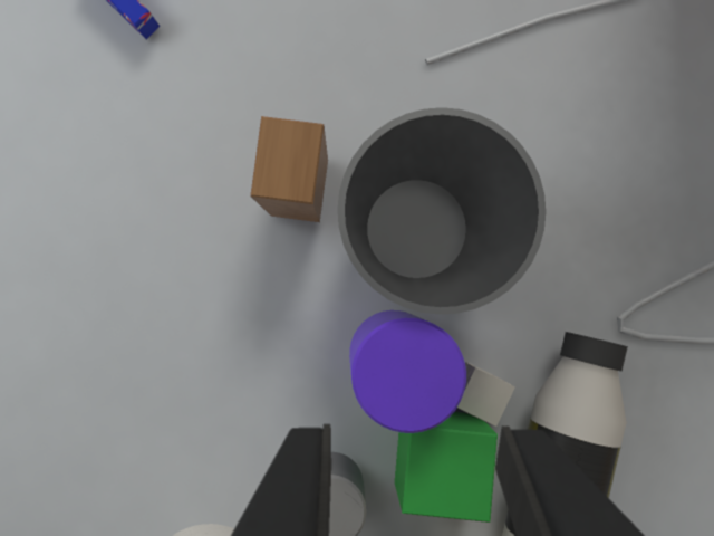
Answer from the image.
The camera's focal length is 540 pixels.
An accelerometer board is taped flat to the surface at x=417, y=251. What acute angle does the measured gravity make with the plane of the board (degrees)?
approximately 90°
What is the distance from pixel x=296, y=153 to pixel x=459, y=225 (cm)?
approximately 11.2 cm
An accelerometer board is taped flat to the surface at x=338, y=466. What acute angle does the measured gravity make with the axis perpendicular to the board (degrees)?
approximately 90°
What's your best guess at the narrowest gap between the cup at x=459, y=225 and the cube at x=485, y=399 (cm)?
approximately 4.5 cm
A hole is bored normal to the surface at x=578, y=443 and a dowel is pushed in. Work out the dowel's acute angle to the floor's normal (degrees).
approximately 17°
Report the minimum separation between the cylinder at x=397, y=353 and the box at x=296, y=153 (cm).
approximately 6.1 cm
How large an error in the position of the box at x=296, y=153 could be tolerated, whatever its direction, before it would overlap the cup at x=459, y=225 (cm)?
approximately 1.2 cm
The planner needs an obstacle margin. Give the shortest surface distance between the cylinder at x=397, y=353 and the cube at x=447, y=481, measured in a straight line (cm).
approximately 0.5 cm
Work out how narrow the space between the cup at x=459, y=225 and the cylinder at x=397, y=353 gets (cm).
approximately 0.4 cm
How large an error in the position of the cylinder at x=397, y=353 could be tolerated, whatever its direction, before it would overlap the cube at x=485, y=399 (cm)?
approximately 1.4 cm
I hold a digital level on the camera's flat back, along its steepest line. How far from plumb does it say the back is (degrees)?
approximately 88°
